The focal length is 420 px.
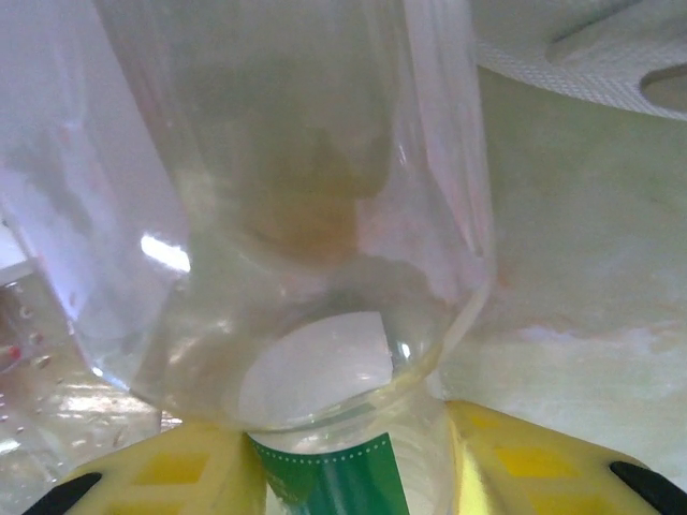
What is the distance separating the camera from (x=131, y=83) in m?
0.097

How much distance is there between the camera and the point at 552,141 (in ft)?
0.321

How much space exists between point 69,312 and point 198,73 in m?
0.073

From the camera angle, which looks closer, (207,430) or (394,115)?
(207,430)

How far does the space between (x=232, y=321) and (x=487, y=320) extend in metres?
0.068

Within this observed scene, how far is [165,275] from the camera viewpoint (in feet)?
0.365

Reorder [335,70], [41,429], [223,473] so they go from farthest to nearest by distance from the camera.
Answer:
[41,429], [335,70], [223,473]

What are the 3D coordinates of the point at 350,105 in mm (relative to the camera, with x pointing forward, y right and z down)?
(97, 1, -36)

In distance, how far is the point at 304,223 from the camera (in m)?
0.105

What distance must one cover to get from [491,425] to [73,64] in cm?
12.1

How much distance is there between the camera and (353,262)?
0.349ft

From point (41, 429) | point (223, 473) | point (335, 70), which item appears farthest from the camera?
point (41, 429)

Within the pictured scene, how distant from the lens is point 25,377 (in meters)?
0.118

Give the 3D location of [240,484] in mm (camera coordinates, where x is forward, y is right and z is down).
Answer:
(66, -17, 36)

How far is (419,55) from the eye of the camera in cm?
9.4

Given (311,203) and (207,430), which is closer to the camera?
(207,430)

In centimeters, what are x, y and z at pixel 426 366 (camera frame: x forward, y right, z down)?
(11.1, 2.1, 2.9)

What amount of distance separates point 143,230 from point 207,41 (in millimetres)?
49

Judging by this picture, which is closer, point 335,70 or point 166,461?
point 166,461

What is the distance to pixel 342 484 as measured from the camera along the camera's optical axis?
70mm

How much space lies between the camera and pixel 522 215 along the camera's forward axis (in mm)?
103

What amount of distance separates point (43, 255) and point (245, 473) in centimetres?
8.3

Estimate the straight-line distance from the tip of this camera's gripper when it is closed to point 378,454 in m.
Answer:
0.023

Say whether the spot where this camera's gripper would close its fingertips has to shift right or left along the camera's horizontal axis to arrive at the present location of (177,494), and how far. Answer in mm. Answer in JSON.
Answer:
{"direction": "left", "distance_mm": 26}

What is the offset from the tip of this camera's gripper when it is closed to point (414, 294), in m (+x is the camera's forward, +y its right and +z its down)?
(0.015, 0.016, -0.027)

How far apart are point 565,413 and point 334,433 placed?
8.1cm

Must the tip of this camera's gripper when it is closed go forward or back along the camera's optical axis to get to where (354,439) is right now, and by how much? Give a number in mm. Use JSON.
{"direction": "back", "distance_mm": 24}
